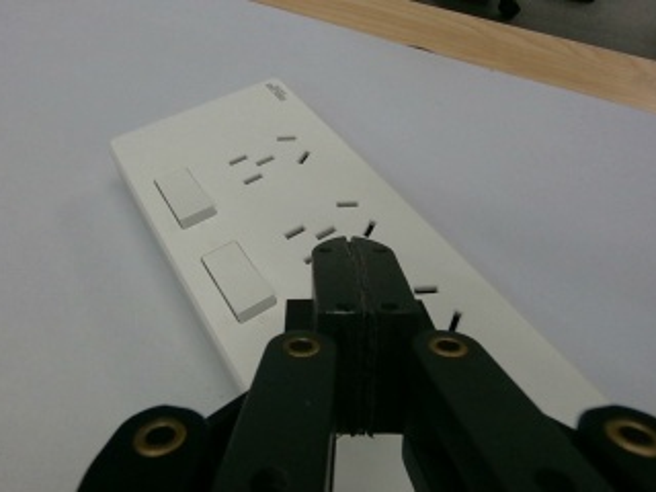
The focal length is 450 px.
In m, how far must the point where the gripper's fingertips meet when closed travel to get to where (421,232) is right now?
0.06

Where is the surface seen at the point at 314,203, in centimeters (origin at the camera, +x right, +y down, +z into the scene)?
(-0.5, -1.6, 16.6)

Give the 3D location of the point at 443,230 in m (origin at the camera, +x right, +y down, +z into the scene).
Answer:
(0.049, -0.007, 0.192)

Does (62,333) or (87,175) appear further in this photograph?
(87,175)

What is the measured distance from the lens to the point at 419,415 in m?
0.07

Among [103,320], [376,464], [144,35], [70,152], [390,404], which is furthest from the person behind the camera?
[144,35]

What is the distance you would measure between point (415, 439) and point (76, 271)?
0.509 feet

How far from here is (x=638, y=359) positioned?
0.16 m

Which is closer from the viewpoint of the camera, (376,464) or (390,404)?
(390,404)

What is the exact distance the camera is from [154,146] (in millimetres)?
183

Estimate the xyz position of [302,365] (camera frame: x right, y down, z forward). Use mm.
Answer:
(-4, 18, 67)

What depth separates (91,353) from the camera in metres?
0.15

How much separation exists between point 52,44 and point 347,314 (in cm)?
29.7

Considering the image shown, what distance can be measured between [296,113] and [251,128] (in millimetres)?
21

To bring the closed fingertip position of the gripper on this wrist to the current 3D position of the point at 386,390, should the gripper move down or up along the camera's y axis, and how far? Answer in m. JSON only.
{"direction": "down", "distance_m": 0.019}

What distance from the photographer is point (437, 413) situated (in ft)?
0.20

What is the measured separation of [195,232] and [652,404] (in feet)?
0.54

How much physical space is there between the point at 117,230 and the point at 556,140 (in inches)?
8.40

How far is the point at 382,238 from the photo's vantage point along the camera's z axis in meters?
0.16

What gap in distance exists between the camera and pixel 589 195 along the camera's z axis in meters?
0.21

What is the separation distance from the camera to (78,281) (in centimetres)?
17.2

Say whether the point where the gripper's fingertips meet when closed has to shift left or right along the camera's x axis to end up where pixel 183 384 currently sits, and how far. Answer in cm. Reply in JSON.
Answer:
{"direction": "left", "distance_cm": 5.4}

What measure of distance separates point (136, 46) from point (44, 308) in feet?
0.60

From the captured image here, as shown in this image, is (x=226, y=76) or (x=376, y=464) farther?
(x=226, y=76)

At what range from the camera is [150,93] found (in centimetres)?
24.4

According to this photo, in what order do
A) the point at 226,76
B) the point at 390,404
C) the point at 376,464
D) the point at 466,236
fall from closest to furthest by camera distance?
1. the point at 390,404
2. the point at 376,464
3. the point at 466,236
4. the point at 226,76

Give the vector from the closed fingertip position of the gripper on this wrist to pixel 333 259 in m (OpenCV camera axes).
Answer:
(-0.003, -0.004, -0.016)
